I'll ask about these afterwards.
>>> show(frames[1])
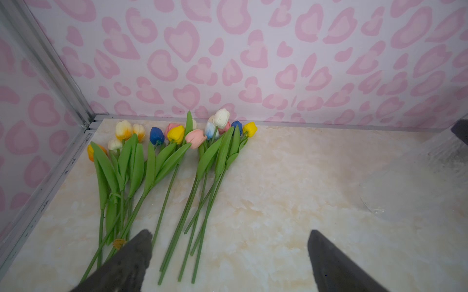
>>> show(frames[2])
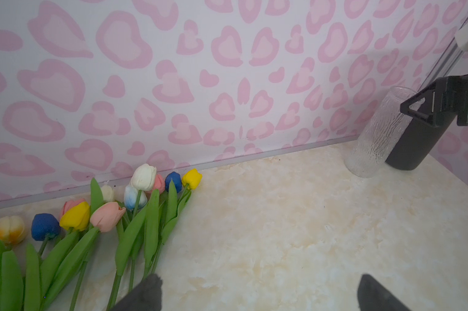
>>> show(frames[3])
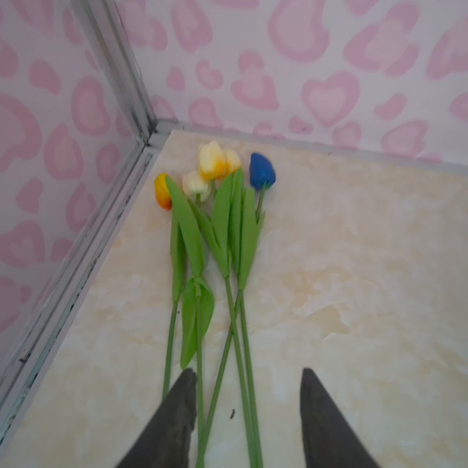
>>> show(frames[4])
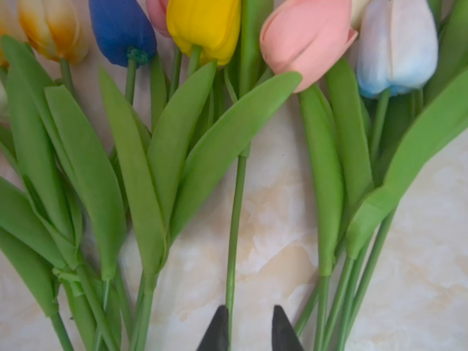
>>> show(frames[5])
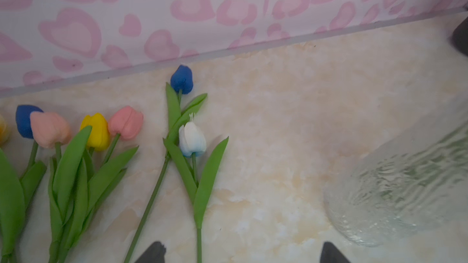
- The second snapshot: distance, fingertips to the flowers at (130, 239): 12 in
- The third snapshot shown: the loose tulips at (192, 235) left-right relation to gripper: left
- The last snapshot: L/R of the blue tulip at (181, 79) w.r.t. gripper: left
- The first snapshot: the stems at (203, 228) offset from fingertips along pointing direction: 6 in
